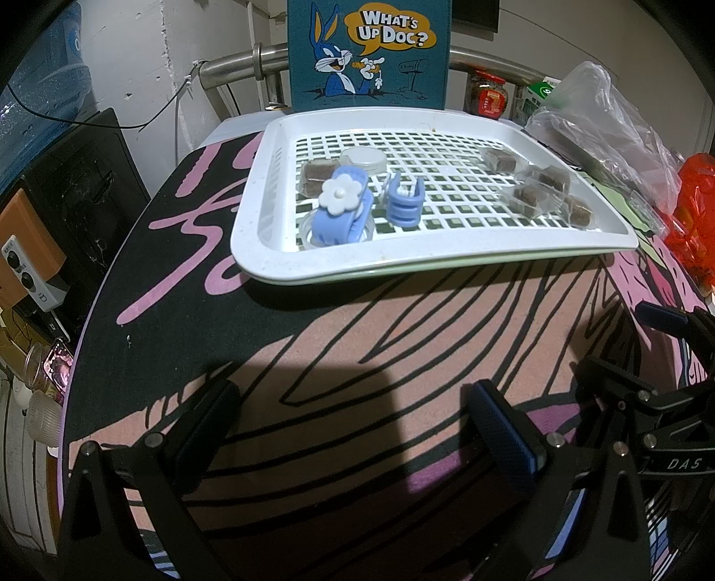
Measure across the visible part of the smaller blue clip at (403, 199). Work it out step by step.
Physical size: about 2.1 cm
Endpoints: (386, 196), (423, 203)
Apparent size = sqrt((423 - 386)^2 + (203 - 196)^2) = 38 px
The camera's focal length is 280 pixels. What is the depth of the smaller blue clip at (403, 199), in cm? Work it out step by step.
Distance from the camera = focal length * physical size / apparent size = 280 * 2.1 / 38 = 15.5 cm
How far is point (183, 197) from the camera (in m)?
0.21
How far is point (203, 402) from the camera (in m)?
0.09
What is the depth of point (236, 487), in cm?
8.6
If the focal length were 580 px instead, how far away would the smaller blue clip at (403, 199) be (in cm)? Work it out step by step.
Distance from the camera = focal length * physical size / apparent size = 580 * 2.1 / 38 = 32.1 cm
